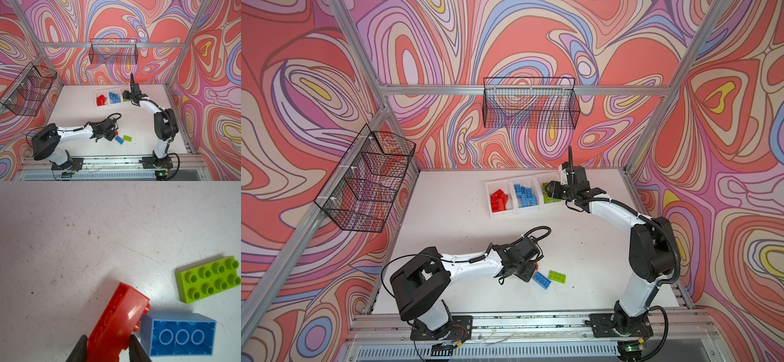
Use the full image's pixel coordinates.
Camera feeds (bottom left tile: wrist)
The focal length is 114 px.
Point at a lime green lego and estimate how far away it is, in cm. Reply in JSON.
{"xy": [207, 279], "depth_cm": 11.7}
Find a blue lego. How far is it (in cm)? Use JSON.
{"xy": [180, 336], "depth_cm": 10.5}
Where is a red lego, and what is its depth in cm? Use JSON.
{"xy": [117, 327], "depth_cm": 8.4}
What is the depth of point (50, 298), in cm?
10.8
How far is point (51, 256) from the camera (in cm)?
10.5
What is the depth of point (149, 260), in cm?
11.7
